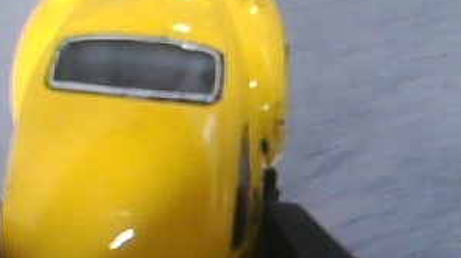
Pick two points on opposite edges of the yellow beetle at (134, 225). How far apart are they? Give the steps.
Real span ≈ 3.6 cm
Endpoints: (1, 214), (254, 235)
Apparent span = √((254 − 1)² + (235 − 214)²) = 254 px
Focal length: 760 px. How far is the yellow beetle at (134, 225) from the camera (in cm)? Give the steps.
Depth = focal length × real span / apparent span = 760 × 3.6 / 254 = 10.8 cm
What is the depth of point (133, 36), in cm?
11.5
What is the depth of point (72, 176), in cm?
10.6
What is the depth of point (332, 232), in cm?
28.4
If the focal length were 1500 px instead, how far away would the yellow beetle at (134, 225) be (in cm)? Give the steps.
Depth = focal length × real span / apparent span = 1500 × 3.6 / 254 = 21.3 cm
